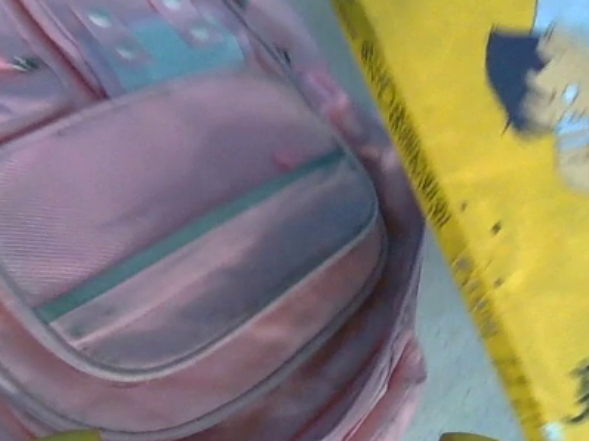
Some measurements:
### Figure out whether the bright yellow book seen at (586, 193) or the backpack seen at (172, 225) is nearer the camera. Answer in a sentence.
The bright yellow book is closer to the camera.

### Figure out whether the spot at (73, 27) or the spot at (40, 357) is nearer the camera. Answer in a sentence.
The spot at (40, 357) is closer to the camera.

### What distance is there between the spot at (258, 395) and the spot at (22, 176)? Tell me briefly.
15.7 cm or so.

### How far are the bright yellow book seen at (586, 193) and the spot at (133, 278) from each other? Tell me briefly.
Close to 18.6 cm.

